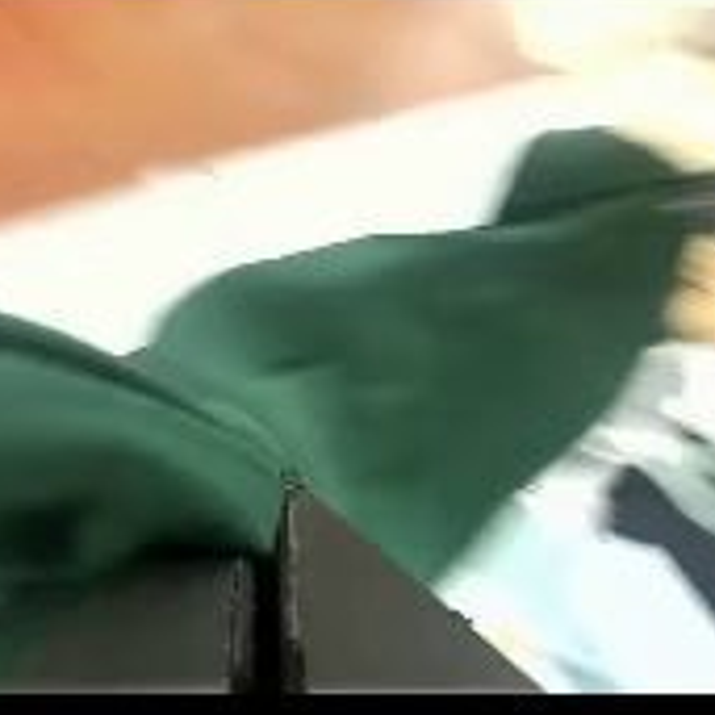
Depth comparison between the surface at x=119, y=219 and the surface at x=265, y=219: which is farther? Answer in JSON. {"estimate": "surface at x=265, y=219"}
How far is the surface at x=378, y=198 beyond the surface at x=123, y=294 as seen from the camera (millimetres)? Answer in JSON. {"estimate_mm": 377}
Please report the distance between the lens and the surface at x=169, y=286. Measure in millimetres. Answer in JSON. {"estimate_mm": 911}
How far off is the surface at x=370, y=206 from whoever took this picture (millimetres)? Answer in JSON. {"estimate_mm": 1221}
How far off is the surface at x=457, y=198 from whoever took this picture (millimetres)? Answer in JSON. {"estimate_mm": 1339}
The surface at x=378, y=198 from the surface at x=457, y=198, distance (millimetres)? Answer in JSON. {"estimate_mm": 142}
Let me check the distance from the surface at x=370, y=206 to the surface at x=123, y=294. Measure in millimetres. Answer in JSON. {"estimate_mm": 434}
